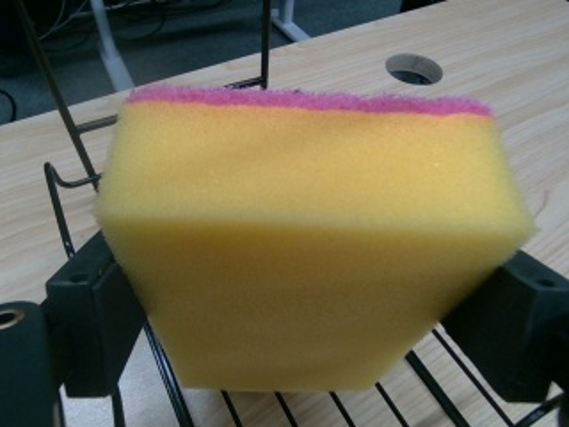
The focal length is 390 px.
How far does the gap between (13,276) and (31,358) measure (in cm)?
18.2

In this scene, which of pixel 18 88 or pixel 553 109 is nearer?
pixel 553 109

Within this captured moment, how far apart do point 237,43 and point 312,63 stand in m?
1.398

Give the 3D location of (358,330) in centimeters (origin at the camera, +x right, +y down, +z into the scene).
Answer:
(1.5, 2.5, 8.3)

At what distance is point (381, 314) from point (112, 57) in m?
1.526

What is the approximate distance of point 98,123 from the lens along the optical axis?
0.623 feet

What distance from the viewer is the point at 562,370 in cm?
6.9

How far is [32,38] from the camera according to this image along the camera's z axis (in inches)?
5.64

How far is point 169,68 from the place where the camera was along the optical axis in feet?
4.761

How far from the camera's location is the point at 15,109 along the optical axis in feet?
4.005

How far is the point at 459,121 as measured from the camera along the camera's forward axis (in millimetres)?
58

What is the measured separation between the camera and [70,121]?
0.173m

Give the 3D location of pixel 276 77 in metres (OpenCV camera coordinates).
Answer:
(-0.007, -0.115, 0.327)

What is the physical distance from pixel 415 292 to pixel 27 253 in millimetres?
216

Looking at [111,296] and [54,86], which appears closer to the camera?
[111,296]

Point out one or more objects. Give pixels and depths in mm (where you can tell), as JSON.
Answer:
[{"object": "black wire rack", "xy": [61, 210]}, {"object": "sponge", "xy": [301, 241], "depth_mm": 53}]

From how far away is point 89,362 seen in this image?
0.067m

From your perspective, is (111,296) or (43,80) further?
(43,80)
